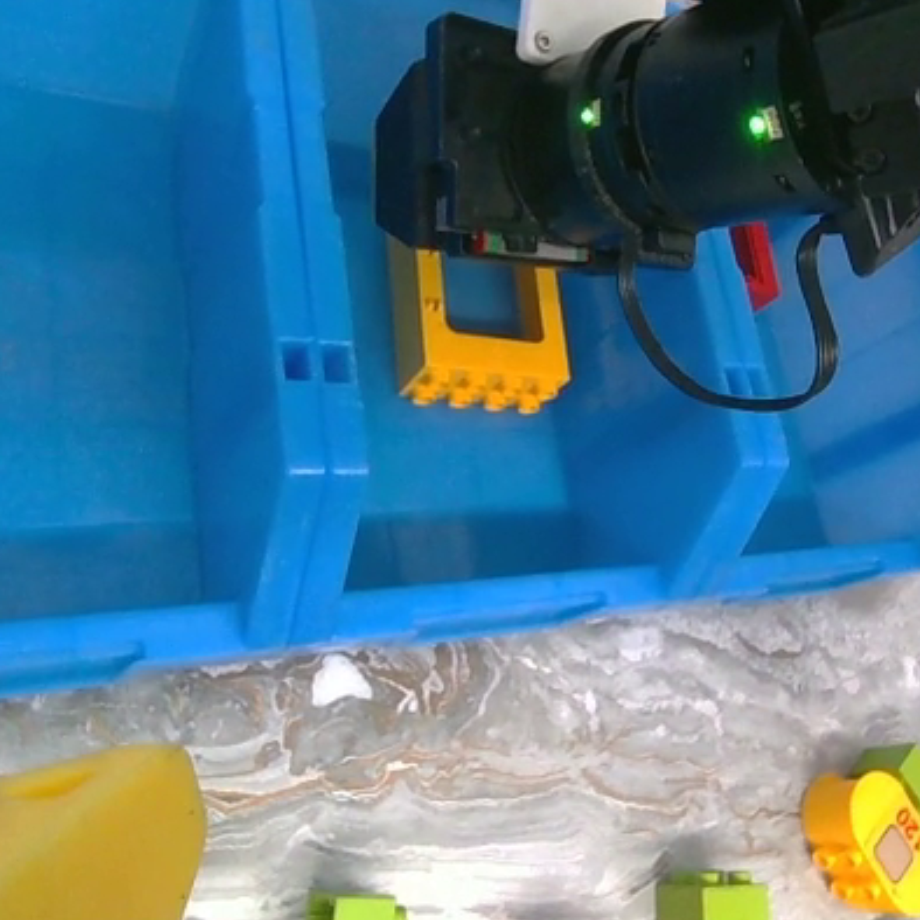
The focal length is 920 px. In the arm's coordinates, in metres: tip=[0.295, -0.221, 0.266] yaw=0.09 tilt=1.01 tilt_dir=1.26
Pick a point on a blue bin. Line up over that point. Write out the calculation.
Blue bin: pixel (50, 643)
Where the gripper would land: (190, 858)
Gap right in the image ~ -0.053 m
Gap up in the image ~ 0.049 m
Image right, in the arm's axes = (cos(yaw), sin(yaw)) = (cos(0.09), sin(0.09)) = (0.996, 0.090)
Image up, in the arm's axes = (-sin(yaw), cos(yaw)) = (-0.090, 0.996)
Move = gap right * image right + gap up * image up = -0.053 * (0.996, 0.090) + 0.049 * (-0.090, 0.996) = (-0.057, 0.044) m
Goal = tip + move = (0.295, -0.221) + (-0.057, 0.044) = (0.238, -0.177) m
Distance to move = sqrt((-0.057)**2 + 0.044**2) = 0.072 m
Lined up before the move (within 0.02 m)? 0.072 >= 0.02, so no
